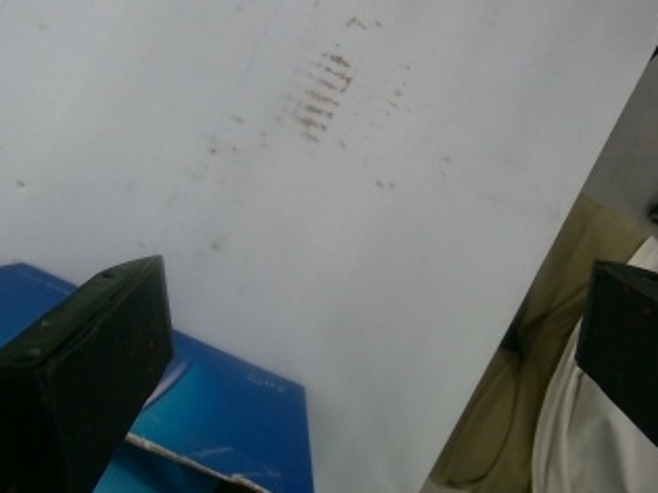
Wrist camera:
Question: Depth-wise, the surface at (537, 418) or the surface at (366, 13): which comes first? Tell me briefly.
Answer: It's the surface at (366, 13).

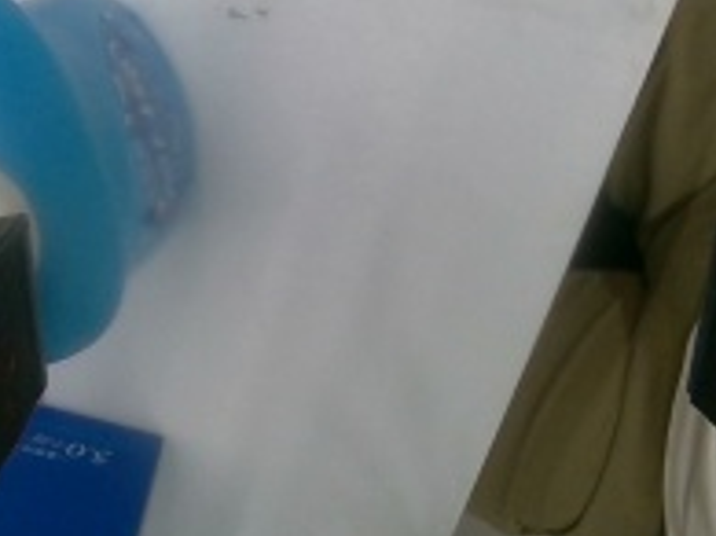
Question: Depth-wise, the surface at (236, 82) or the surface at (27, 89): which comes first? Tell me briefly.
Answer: It's the surface at (27, 89).

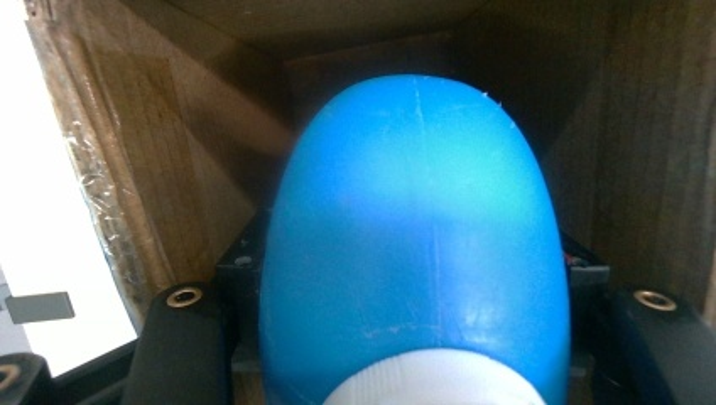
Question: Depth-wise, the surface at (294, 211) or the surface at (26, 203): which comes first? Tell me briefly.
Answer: It's the surface at (294, 211).

